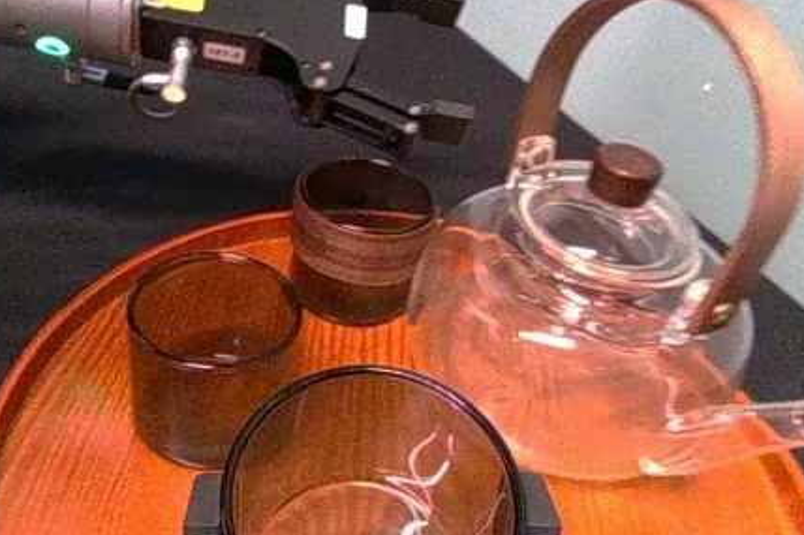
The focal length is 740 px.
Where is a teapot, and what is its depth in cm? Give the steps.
Position in the image: (570, 293)
Edges: (427, 246), (789, 220)
Apparent size = sqrt((789 - 427)**2 + (246 - 220)**2) = 363 px
Real size ~ 14.2 cm
Distance from the camera = focal length * real size / apparent size = 740 * 14.2 / 363 = 28.9 cm
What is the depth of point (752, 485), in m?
0.32
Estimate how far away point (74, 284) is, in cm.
37.4
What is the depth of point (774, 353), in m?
0.40
